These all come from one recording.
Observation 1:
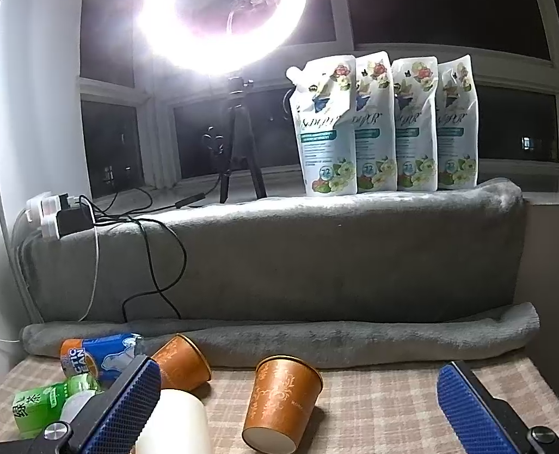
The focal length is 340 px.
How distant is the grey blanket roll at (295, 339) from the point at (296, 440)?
6.3 in
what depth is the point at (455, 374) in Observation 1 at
3.5 in
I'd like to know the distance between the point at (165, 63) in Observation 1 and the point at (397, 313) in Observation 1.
47.0 in
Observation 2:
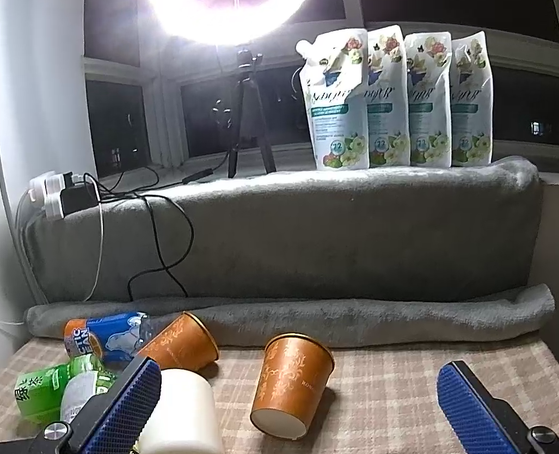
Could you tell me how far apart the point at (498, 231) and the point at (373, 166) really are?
8.5 in
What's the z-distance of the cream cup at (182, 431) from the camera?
8.3 in
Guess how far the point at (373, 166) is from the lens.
19.8 in
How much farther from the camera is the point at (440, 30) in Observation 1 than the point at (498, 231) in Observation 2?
24.8 in
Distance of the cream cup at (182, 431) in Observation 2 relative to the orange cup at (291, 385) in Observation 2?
4.1 in
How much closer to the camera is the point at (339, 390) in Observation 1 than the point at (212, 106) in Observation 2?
34.0 in
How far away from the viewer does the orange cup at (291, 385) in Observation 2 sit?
10.6 in
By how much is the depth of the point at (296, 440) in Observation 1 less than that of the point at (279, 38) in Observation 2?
31.8 in
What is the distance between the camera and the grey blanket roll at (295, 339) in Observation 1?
16.0 in
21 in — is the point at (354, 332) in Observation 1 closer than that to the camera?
yes
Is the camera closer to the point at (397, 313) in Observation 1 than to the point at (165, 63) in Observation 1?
yes
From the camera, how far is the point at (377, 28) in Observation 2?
39.6 in
